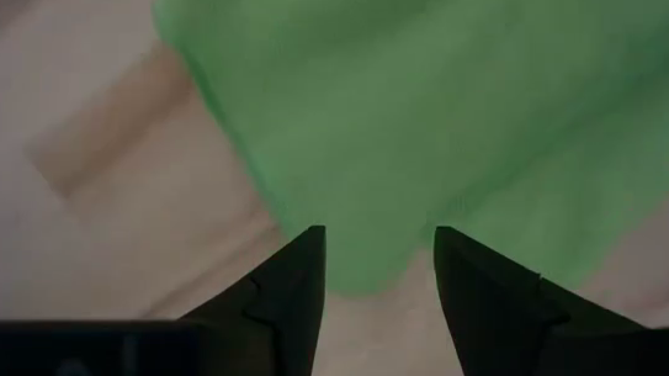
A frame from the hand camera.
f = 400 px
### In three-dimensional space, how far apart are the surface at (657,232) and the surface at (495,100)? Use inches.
3.8

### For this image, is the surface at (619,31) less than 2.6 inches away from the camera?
nope

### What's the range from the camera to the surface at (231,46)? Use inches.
6.7

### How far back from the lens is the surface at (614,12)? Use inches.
6.2

